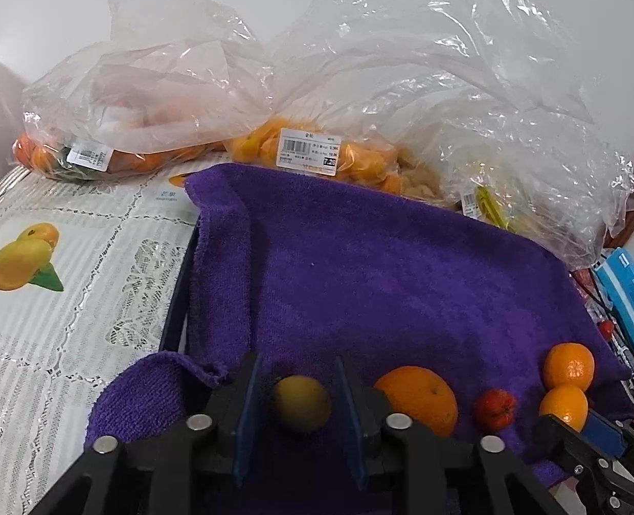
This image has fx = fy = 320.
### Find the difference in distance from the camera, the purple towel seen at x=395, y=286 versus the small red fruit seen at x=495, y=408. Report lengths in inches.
3.0 inches

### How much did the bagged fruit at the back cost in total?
Can't tell from the photo

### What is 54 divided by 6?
It's 9

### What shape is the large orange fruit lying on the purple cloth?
Round, like a ball

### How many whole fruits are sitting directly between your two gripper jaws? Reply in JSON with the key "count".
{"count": 1}

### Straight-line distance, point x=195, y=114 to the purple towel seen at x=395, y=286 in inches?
6.9 inches

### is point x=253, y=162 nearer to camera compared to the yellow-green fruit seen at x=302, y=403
No

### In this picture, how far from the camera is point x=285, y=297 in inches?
6.9 inches

